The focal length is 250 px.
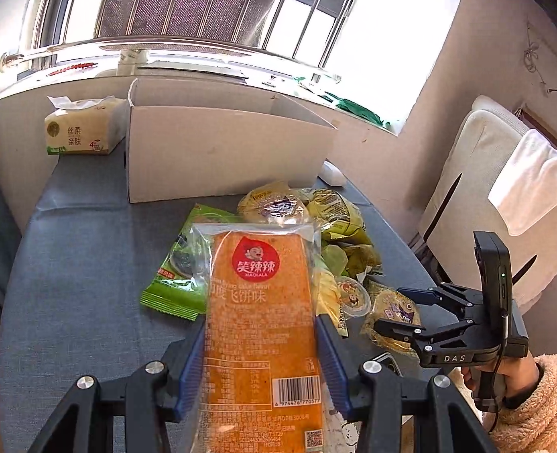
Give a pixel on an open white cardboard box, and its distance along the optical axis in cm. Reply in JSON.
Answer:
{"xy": [220, 146], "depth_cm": 27.3}

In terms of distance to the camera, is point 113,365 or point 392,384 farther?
point 113,365

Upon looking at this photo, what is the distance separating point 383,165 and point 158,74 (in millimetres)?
738

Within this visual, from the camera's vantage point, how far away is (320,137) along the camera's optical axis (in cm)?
34.0

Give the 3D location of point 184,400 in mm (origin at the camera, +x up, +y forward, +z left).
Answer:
(-56, 62, 30)

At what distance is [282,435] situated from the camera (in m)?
0.078

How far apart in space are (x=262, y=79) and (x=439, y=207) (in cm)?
72.9

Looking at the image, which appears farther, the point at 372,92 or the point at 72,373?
the point at 372,92

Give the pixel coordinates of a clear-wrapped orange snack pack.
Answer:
[263,319]

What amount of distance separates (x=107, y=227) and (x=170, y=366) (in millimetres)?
213

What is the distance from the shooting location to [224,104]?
0.424m

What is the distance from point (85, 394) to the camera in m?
0.046

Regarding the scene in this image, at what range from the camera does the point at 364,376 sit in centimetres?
6.8

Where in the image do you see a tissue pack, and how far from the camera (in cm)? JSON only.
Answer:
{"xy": [84, 128], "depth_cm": 27.4}

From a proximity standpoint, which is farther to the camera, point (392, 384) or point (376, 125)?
point (376, 125)

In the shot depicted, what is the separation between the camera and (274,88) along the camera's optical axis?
0.550m

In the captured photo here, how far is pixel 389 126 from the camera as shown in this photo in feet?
2.481

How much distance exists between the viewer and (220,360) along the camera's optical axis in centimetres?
9.8

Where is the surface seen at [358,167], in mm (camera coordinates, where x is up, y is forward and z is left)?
(196, 759, -261)

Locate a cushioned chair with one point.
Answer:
[472, 158]

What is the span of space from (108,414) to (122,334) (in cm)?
11.7
